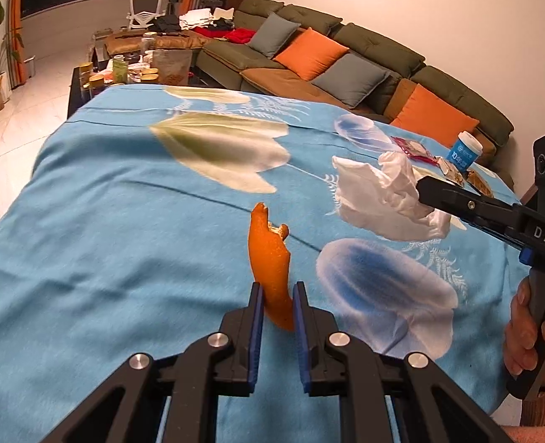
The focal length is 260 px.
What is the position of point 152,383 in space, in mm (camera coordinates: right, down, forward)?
(-36, 49, 60)

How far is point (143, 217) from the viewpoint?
17.3 centimetres

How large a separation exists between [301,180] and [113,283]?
0.610ft

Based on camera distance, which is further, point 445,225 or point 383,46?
point 383,46

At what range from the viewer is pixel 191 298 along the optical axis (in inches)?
5.62

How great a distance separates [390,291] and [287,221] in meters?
0.102

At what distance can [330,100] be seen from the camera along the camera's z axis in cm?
138.0

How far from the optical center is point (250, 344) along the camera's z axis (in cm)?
8.0

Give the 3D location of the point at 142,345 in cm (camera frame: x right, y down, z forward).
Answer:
(-7.2, 6.7, 11.6)

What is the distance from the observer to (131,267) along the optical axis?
5.65 inches

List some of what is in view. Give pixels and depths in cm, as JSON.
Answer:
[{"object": "tissue", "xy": [383, 201], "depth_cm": 14.8}, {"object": "sofa", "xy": [288, 82], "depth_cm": 143.5}, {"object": "blue floral tablecloth", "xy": [106, 226], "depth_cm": 15.8}, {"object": "blue-and-white cup", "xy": [466, 152], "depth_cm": 37.5}]

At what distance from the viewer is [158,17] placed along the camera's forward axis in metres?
2.002

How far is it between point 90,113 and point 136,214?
19.2 cm

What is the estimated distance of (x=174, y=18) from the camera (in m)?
2.073

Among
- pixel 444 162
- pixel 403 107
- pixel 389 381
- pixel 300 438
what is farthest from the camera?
pixel 403 107

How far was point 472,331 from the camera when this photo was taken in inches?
6.82

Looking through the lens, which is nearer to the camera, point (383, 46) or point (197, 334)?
point (197, 334)

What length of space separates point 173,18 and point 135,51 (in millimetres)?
1192
